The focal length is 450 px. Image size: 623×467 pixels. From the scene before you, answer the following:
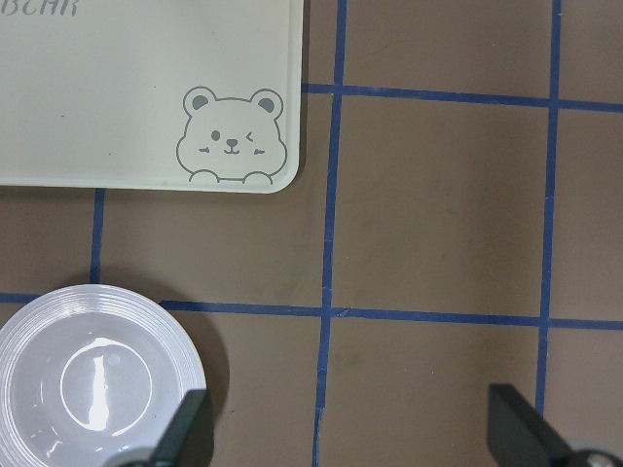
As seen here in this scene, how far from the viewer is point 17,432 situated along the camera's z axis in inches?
17.63

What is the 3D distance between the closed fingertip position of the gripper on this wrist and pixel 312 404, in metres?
0.350

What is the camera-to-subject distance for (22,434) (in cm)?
45.0

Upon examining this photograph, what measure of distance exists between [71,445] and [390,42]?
1.770ft

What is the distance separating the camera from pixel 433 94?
0.491 meters

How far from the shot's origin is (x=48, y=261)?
0.477 meters

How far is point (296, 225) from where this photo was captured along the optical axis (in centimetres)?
48.6

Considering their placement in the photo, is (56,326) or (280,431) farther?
(280,431)

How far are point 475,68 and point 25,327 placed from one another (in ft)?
1.761

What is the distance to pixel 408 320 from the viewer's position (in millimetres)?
490

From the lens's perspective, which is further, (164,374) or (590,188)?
(590,188)

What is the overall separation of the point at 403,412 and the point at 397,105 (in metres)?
0.332

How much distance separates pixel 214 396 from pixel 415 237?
10.79 inches

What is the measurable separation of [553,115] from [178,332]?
460 mm

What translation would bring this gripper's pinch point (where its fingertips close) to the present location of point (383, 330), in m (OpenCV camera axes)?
(0.063, 0.047, 0.329)

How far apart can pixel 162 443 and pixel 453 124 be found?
456mm

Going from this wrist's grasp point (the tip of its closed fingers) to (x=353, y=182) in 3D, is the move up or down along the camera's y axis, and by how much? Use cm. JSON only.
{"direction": "up", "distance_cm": 11.3}

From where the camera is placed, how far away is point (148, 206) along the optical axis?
480 mm

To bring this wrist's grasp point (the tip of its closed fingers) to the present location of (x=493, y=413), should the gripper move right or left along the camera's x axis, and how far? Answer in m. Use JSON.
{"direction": "right", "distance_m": 0.045}

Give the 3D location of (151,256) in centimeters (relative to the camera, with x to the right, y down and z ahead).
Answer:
(-17.2, 2.4, 48.0)

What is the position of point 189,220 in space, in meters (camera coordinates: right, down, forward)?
(-0.132, -0.014, 0.482)

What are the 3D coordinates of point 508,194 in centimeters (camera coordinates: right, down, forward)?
(21.3, -4.3, 49.4)

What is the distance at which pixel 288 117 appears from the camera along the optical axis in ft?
1.581

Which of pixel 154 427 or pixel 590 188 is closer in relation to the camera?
pixel 154 427

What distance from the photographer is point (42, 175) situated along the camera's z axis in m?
0.474
